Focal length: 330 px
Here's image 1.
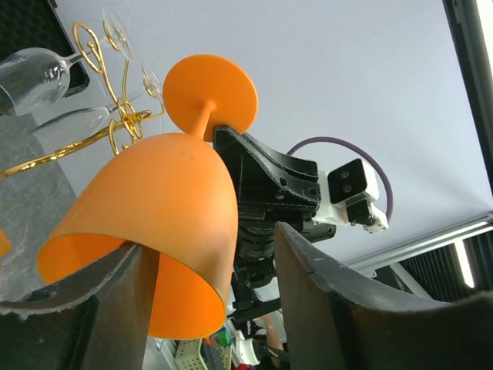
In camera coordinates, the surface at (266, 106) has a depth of 30.8 in.
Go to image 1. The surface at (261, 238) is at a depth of 14.3 in.
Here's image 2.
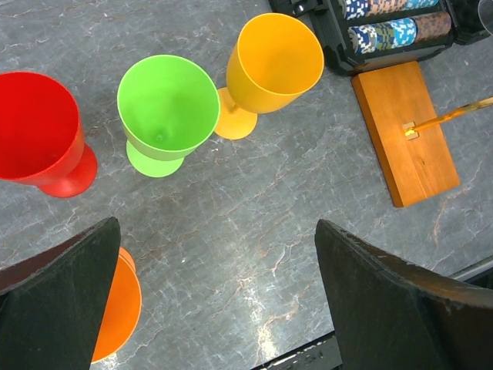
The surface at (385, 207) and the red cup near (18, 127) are 19.1 in apart.
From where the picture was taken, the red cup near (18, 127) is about 11.3 in away.
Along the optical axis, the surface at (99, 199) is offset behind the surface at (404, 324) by 12.3 in.
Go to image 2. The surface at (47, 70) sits 15.4 in from the camera.
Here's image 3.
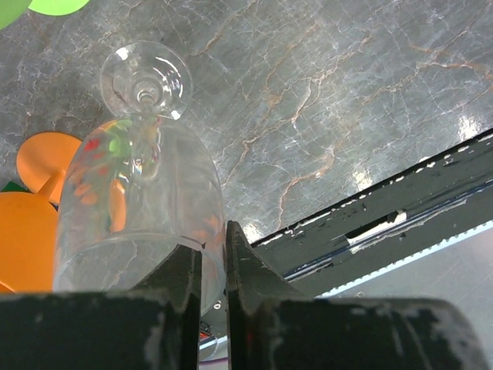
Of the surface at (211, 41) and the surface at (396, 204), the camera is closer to the surface at (211, 41).
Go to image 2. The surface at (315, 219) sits 19.0 in from the camera.
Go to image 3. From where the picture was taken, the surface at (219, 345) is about 16.4 in away.
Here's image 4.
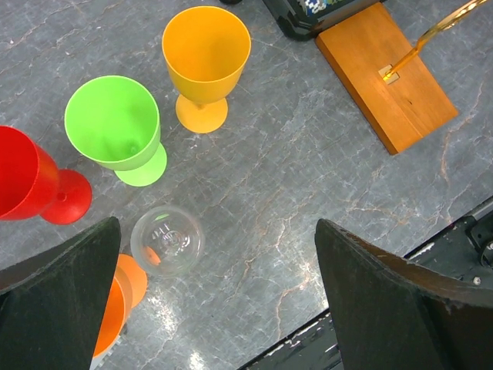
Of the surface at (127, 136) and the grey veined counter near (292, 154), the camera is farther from the grey veined counter near (292, 154).
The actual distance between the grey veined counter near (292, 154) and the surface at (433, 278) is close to 16.0 in.
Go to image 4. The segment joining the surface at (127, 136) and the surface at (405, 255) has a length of 16.4 in.
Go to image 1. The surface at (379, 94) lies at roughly 30.8 in from the camera.
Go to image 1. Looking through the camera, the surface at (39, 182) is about 26.3 in away.
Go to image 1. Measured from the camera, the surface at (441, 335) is 1.7 in away.
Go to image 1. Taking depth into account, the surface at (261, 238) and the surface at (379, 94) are 22.6 in apart.
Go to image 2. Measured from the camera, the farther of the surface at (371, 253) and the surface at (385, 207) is the surface at (385, 207).
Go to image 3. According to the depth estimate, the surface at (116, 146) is 5.6 in from the camera.
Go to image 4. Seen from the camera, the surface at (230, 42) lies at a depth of 14.0 in.
